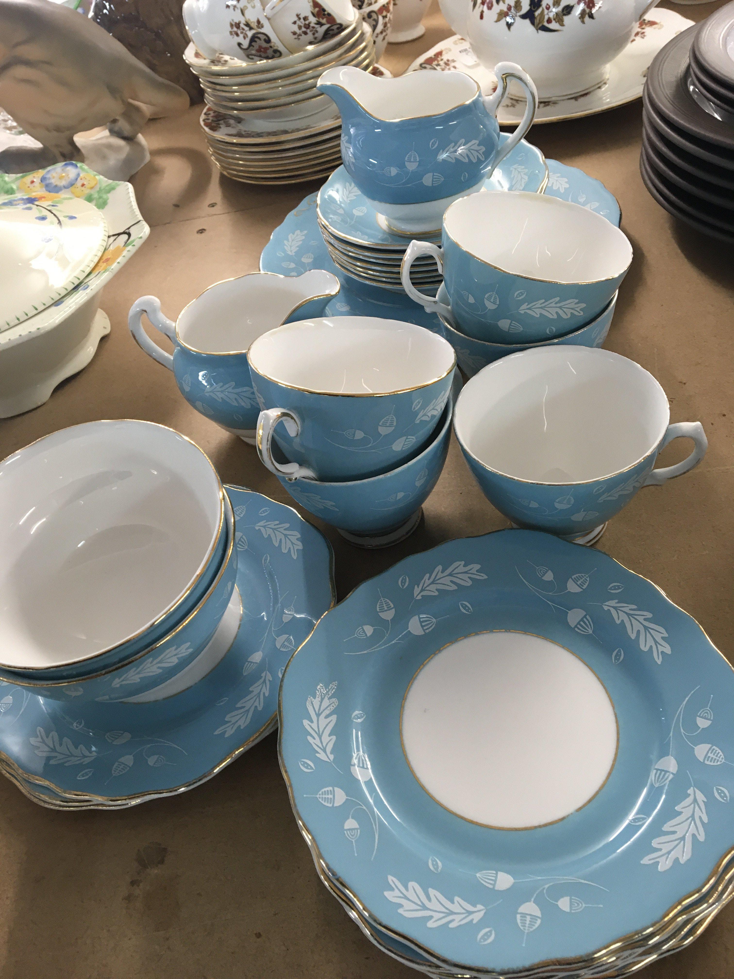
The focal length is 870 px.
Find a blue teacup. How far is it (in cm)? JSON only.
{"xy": [568, 437], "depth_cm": 41.0}
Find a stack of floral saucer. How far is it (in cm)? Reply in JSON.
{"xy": [386, 245], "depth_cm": 45.1}
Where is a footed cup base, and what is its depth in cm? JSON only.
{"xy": [580, 537], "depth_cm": 38.0}
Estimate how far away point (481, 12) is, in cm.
54.1
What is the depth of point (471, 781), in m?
0.310
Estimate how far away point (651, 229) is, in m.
0.509
